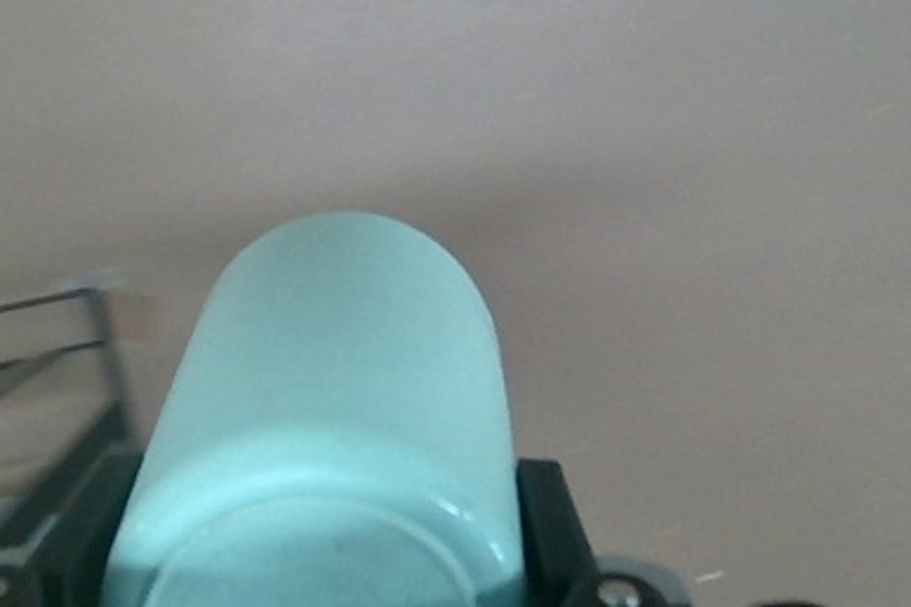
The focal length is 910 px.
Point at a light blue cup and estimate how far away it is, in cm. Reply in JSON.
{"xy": [314, 565], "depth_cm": 10.9}
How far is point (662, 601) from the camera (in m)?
0.110
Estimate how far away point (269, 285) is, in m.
0.163
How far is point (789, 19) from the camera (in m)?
0.442
